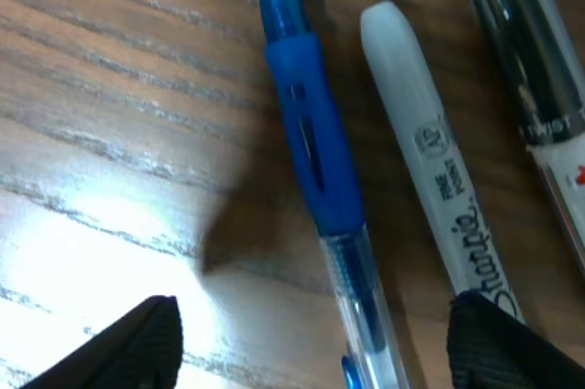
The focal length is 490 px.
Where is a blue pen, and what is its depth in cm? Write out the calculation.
Location: (293, 51)
Endpoints: (304, 196), (356, 182)
Size in the image = √((356 - 304)² + (196 - 182)²) = 54 px
Real size ≈ 1.1 cm
Depth = focal length × real size / size in the image = 490 × 1.1 / 54 = 10.0 cm
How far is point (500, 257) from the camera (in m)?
0.113
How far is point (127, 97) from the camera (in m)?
0.104
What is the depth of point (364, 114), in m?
0.106
